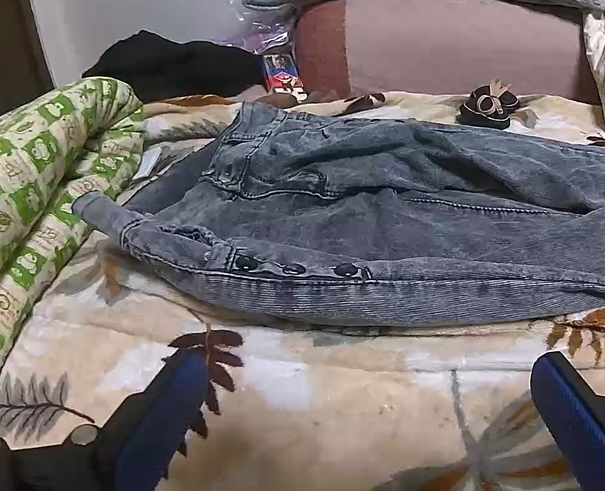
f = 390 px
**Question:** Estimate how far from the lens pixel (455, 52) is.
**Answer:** The depth is 54.3 centimeters.

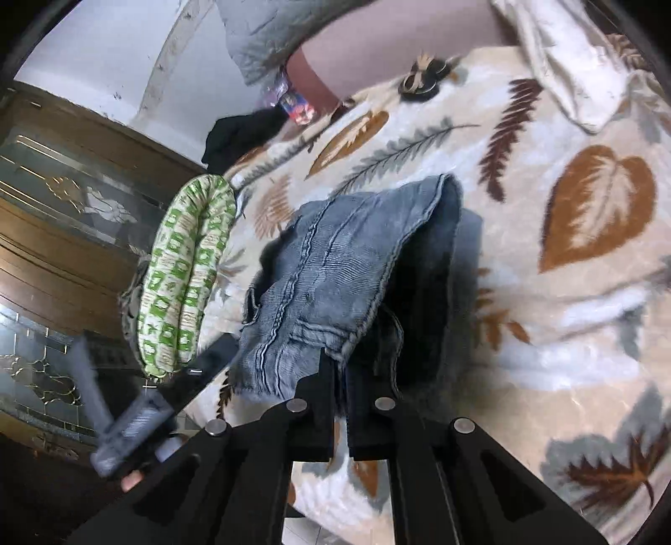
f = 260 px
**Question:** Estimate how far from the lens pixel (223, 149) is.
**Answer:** The depth is 66.6 centimeters.

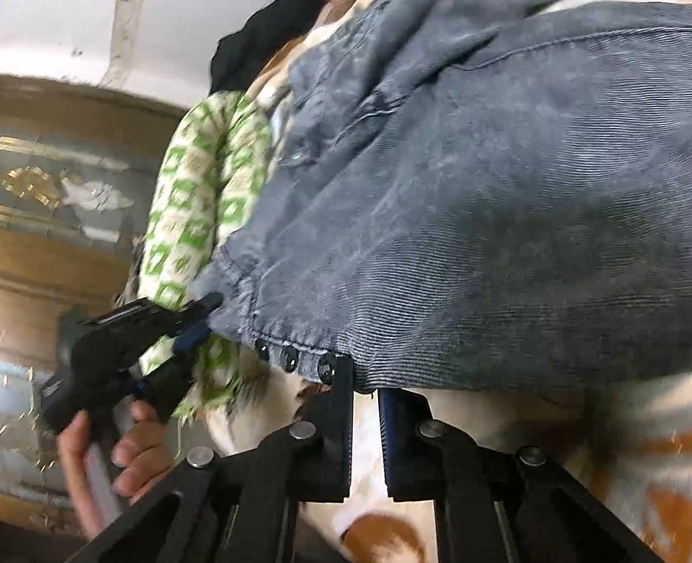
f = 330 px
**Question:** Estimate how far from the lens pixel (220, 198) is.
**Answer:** The depth is 46.1 centimeters.

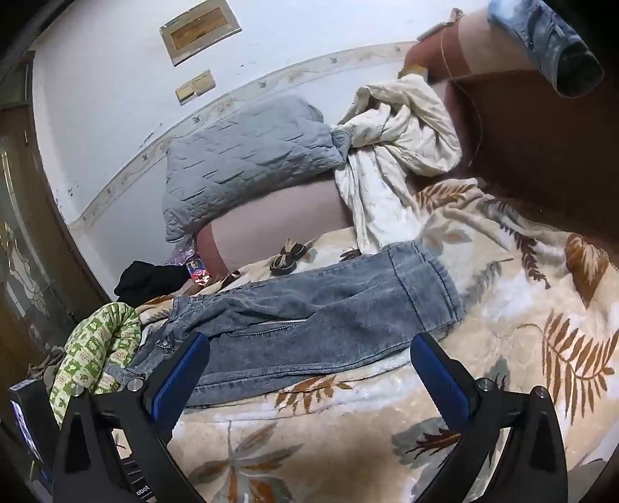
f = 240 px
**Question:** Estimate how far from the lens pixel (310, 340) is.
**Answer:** The depth is 33.2 centimeters.

